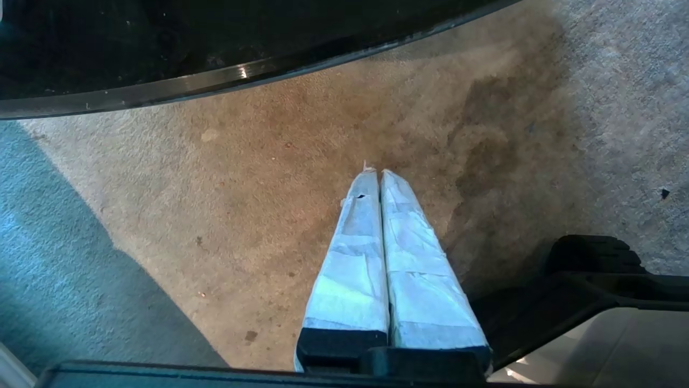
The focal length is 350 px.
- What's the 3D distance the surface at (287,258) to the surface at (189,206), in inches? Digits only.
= 7.1
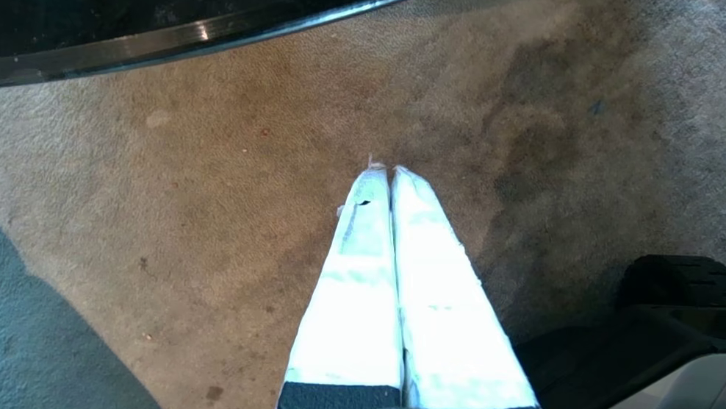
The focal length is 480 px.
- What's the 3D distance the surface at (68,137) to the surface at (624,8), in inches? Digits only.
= 24.9
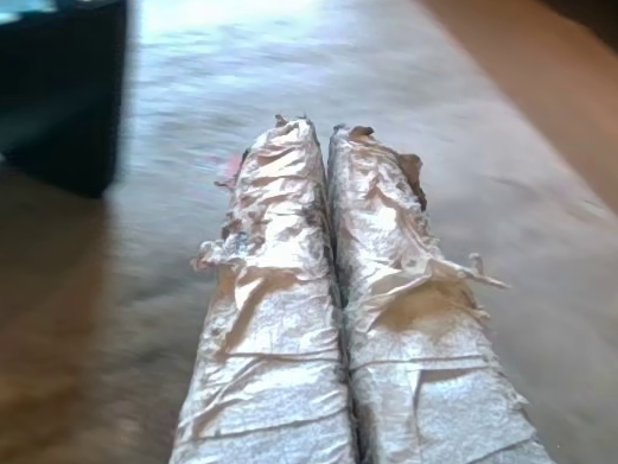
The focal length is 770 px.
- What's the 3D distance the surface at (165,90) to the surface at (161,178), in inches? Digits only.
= 8.8
